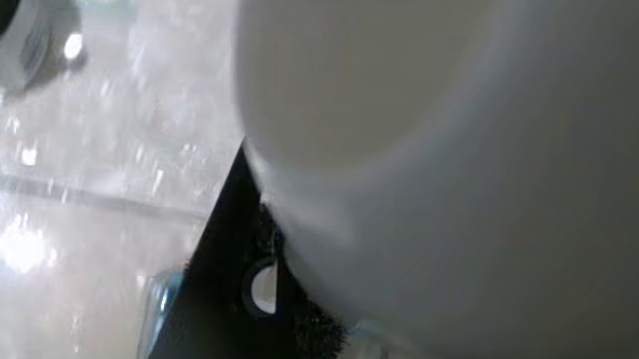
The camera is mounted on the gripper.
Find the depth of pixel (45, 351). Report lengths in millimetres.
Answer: 540mm from the camera.
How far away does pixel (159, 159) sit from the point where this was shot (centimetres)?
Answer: 58.1cm from the camera.
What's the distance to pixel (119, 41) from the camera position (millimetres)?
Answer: Looks like 585mm.
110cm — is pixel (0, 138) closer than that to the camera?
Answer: Yep
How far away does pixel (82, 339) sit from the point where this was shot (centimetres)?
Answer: I'd say 54.9cm.
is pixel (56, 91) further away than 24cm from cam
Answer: Yep
